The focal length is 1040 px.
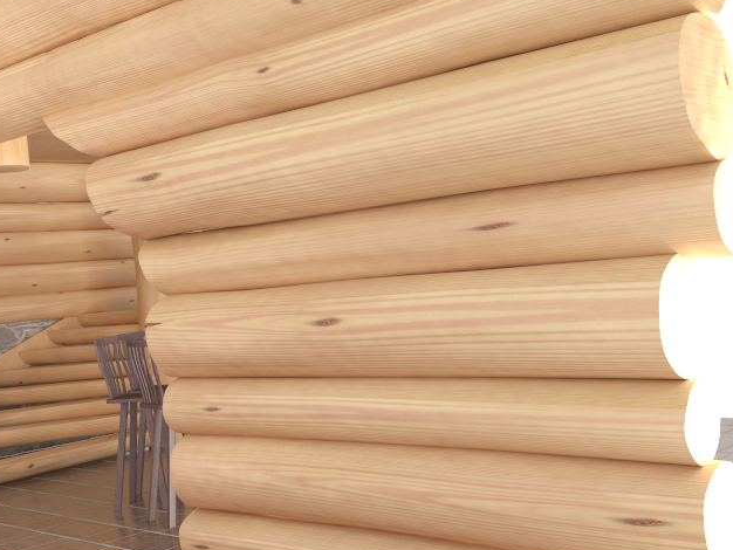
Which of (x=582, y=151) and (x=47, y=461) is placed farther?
(x=47, y=461)

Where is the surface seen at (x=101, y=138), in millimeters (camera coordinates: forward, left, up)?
(5870, 1518, 781)

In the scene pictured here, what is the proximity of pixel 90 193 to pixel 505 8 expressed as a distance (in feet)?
9.05

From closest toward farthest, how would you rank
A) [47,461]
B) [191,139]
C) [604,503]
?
1. [604,503]
2. [191,139]
3. [47,461]

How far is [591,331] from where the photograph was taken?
382cm

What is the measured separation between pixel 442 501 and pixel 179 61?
8.65 feet

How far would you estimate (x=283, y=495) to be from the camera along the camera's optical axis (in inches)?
194

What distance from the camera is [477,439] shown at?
4256 mm

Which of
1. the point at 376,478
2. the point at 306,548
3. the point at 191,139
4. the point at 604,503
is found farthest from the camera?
the point at 191,139

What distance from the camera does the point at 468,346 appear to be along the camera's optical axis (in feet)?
13.8

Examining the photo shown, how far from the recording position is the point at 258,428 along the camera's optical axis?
16.7ft

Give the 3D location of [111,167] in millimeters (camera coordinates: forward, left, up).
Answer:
(5692, 1413, 595)

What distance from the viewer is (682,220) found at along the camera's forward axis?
3710mm

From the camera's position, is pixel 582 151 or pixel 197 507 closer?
pixel 582 151

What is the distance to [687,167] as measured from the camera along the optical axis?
377cm

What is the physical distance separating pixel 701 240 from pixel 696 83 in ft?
1.78

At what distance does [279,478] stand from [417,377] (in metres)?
0.90

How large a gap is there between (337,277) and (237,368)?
77cm

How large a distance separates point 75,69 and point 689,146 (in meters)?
3.63

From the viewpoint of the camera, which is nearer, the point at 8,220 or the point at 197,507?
the point at 197,507

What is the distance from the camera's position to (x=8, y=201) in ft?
36.5

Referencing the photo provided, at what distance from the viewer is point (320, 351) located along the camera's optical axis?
15.6 ft

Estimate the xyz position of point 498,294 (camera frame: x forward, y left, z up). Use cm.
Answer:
(412, -52, -8)
